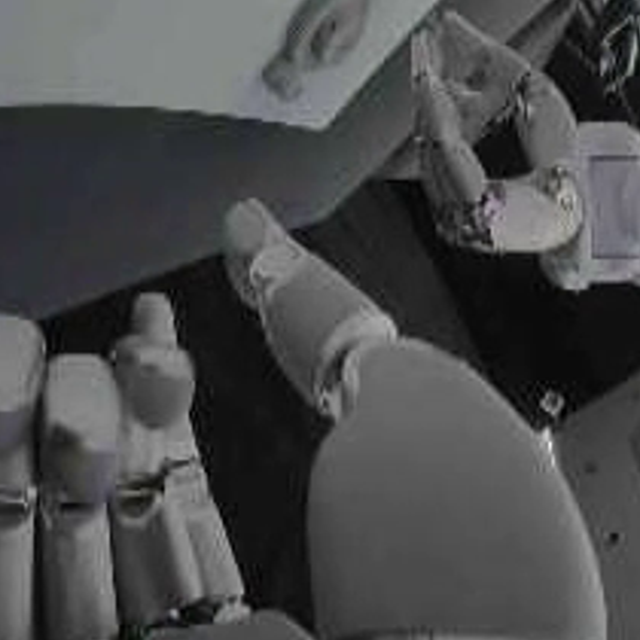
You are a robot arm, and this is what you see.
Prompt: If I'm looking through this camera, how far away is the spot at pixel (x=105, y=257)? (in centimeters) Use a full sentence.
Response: From where the picture was taken, the spot at pixel (x=105, y=257) is about 29.8 centimeters away.

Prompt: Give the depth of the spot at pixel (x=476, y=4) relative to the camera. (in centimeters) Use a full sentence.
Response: From the lens, the spot at pixel (x=476, y=4) is about 41.3 centimeters away.

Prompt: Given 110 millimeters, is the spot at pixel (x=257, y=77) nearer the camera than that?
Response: No.

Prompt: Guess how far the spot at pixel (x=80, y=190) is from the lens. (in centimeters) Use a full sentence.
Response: The spot at pixel (x=80, y=190) appears at a camera distance of 21.7 centimeters.

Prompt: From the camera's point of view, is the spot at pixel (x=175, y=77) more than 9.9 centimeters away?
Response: Yes.

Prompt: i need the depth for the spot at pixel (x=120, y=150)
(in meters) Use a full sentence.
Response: The z-distance from the camera to the spot at pixel (x=120, y=150) is 0.222 meters.

